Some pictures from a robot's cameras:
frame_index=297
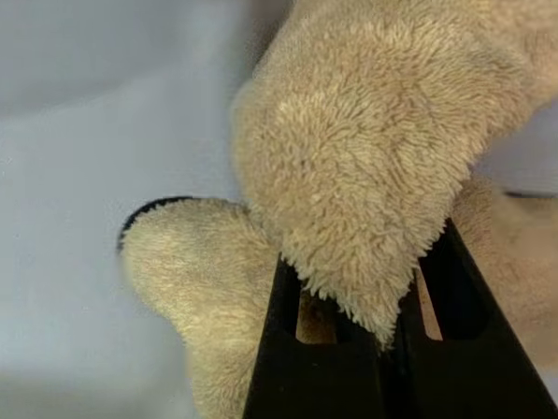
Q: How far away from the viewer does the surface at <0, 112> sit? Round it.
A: I'd say 14 inches.
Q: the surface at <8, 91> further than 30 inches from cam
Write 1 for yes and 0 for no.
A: 0
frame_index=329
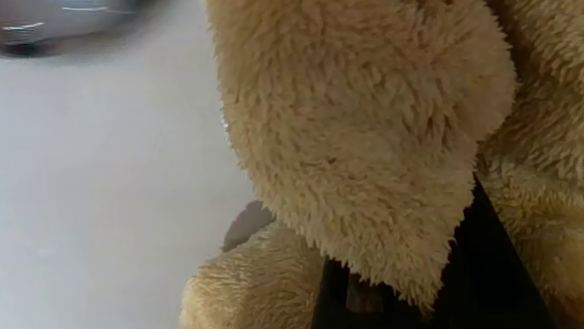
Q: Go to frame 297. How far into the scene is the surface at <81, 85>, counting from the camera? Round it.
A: 13 inches from the camera.
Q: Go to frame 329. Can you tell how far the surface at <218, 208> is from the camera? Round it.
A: Maybe 6 inches.
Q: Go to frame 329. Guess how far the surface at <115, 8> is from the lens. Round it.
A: I'd estimate 6 inches.
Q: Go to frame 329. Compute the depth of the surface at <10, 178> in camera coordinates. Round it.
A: 6 inches.
